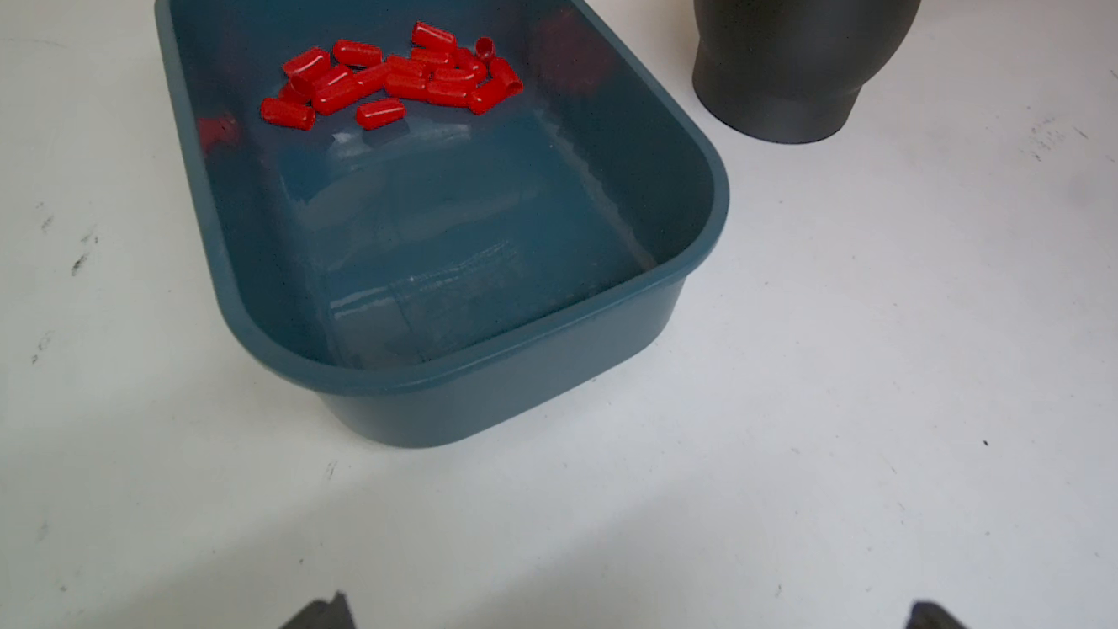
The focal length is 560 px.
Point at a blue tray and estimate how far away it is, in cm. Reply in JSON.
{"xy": [445, 262], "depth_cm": 24.9}
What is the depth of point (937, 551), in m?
0.200
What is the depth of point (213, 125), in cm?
21.4
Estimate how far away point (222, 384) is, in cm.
20.8
